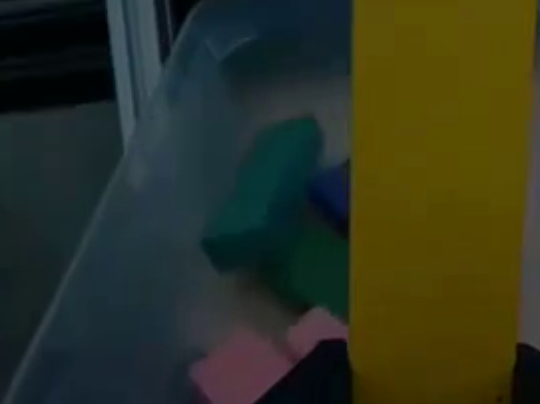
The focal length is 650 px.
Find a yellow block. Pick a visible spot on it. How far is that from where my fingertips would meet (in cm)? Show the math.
Where the fingertips would meet: pixel (430, 369), depth ≈ 10.9 cm
Yellow block: pixel (445, 2), depth ≈ 8.7 cm
Forward = object depth - fingertip depth = 8.7 - 10.9 = -2.2 cm
Right of the fingertips ≈ 0.0 cm
Down from the fingertips ≈ -5.3 cm
Distance = √(forward² + right² + down²) = √((-2.2)² + 0.0² + (-5.3)²) = 5.7 cm
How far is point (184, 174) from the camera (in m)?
0.199
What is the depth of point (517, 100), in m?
0.088
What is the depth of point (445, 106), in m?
0.089
